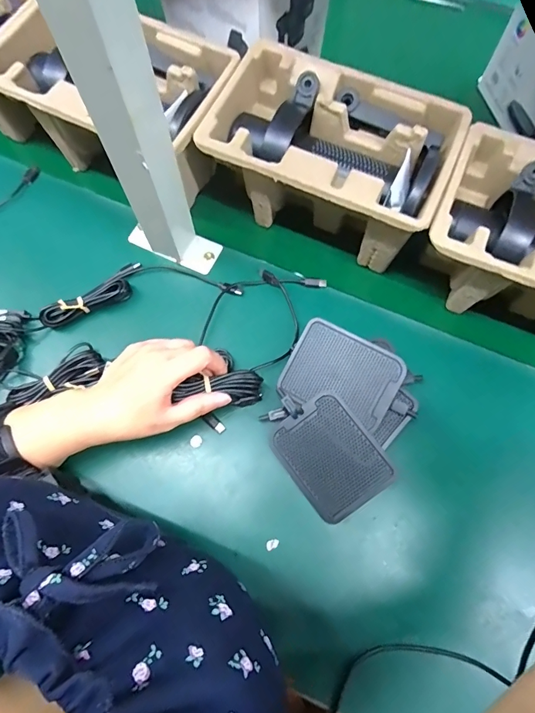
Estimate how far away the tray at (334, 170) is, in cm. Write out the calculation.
Edges: (213, 104), (442, 197)
True size ≈ 25.8 cm
Apparent size = √((442 - 213)² + (197 - 104)²) = 247 px
Focal length ≈ 410 px
Distance from the camera = focal length · true size / apparent size = 410 · 25.8 / 247 = 42.8 cm
